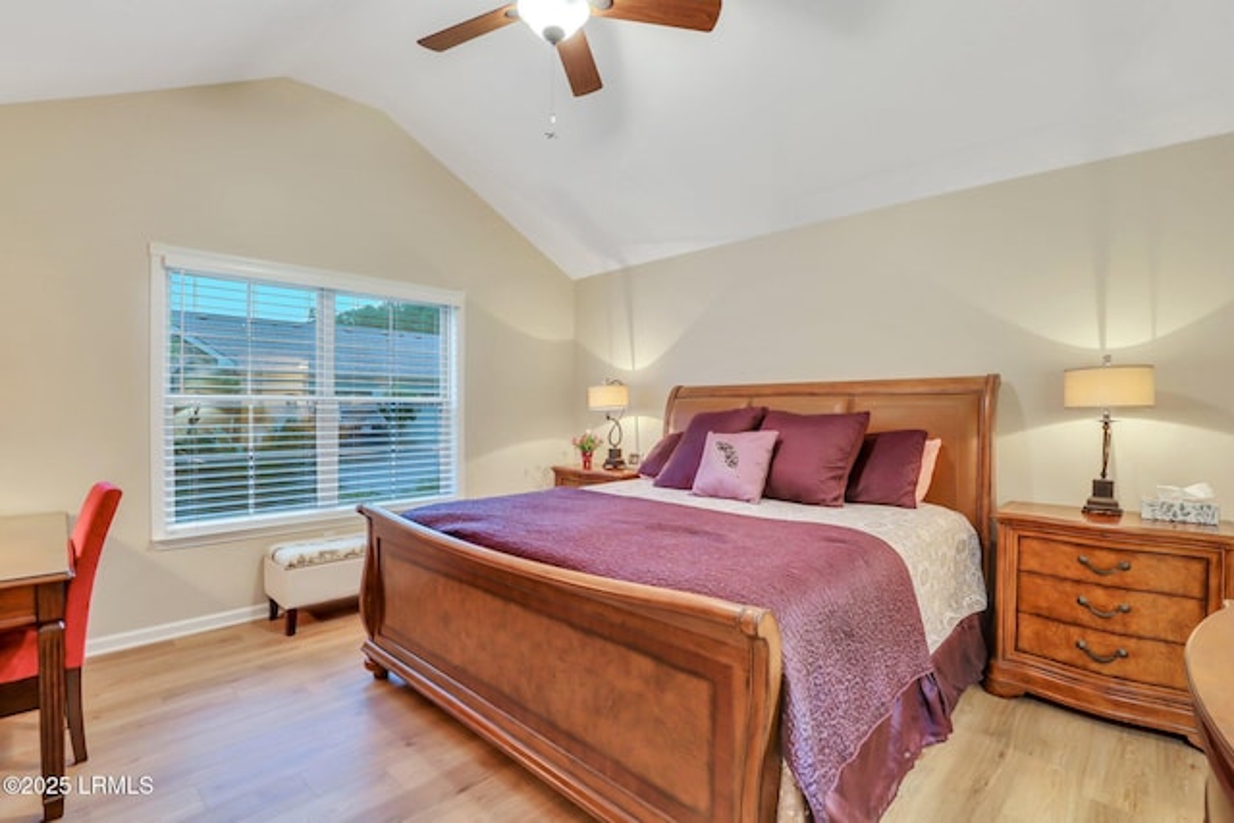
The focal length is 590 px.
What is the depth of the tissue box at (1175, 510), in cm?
233.6
